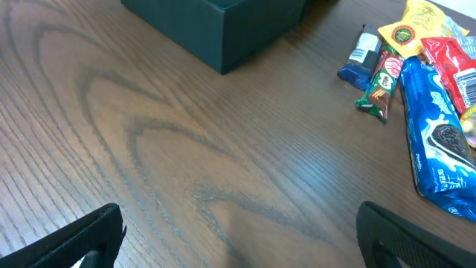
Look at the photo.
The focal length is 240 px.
- If the yellow snack packet at column 424, row 23 were perfectly sharp in this shot, would any blur on the blue cookie packet at column 440, row 153 come from it being in front of the focus or behind the focus?
- In front of the focus
- If the photo were rotated a quarter turn counterclockwise, would the red packet at column 455, row 65 end up nearer the bottom or top?
- Top
- Which half of the picture would contain the red packet at column 455, row 65, left or right, after a flip that keeps the left and right edges where they are?
- Right
- Which side edge of the image is the yellow snack packet at column 424, row 23 close to, left or right?
- Right
- If the yellow snack packet at column 424, row 23 slid straight toward the gripper, which way would it move across this image, left or right?
- Left
- If a tool sits on the left side of the blue cookie packet at column 440, row 153 in the camera's view and pushes it sideways, will the blue cookie packet at column 440, row 153 move away from the gripper?
- Yes
